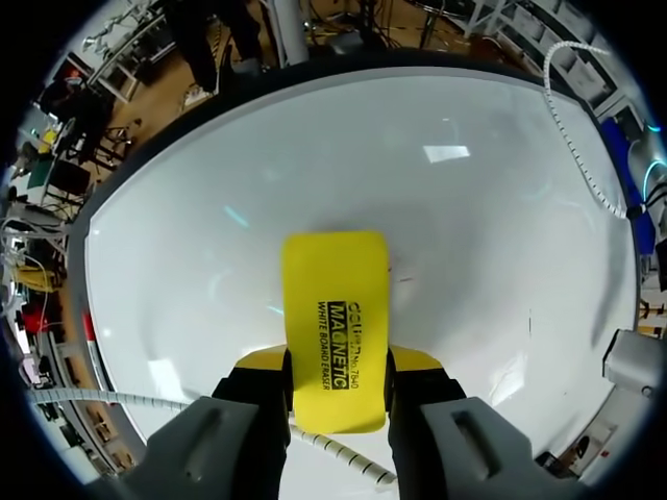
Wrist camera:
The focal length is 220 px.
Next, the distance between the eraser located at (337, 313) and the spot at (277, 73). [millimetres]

205

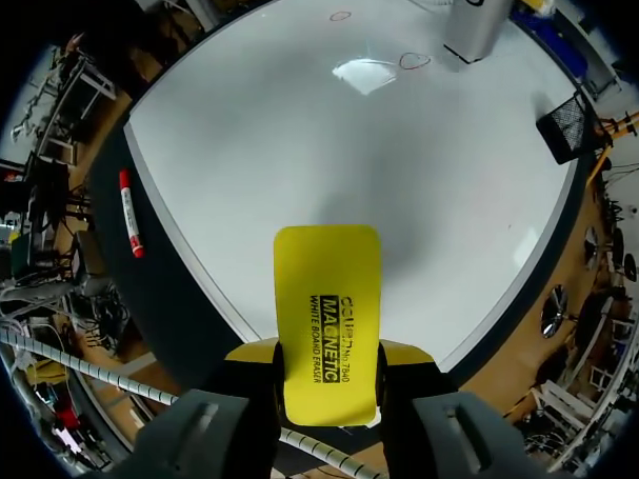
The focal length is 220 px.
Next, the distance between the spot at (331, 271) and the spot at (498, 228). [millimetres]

197

